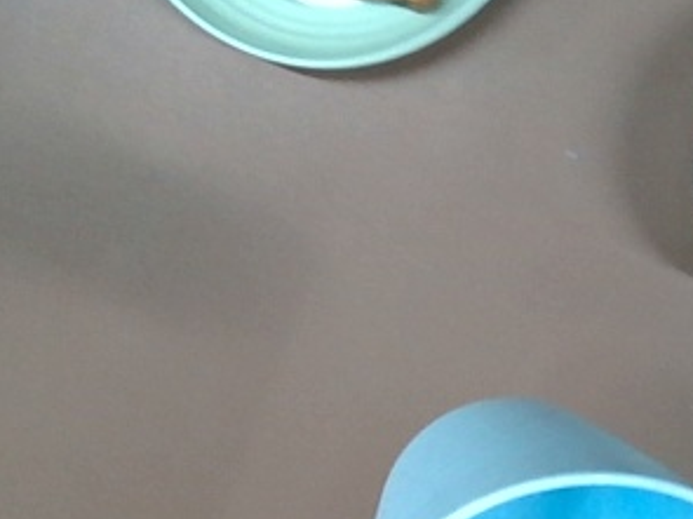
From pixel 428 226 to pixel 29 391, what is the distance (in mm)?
228

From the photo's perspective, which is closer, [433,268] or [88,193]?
[433,268]

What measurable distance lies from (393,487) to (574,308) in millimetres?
263

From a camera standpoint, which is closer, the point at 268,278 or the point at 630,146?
the point at 630,146

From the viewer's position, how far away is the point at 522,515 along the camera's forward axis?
236 mm

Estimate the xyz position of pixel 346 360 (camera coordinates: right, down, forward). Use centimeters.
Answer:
(0.1, 5.1, 45.1)

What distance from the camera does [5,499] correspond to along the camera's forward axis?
498 mm

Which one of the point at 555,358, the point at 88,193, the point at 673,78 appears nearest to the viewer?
the point at 673,78

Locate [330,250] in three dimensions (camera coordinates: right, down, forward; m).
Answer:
(-0.007, -0.004, 0.446)

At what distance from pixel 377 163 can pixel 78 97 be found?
0.492ft

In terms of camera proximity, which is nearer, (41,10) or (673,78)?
(673,78)

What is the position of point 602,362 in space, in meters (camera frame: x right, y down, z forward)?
(0.123, 0.050, 0.427)

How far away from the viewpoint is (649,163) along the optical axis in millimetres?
412

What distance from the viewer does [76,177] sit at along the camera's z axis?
46.5cm

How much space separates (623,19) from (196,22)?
0.623ft

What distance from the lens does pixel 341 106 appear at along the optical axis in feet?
1.429

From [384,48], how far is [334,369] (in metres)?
0.156

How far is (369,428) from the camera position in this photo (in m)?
0.453

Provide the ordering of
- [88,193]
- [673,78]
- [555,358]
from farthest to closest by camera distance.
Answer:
[88,193]
[555,358]
[673,78]

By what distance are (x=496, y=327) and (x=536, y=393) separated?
38 millimetres

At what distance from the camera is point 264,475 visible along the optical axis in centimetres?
46.8

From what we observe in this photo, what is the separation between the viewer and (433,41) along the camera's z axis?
0.399 m

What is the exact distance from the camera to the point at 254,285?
0.455 metres
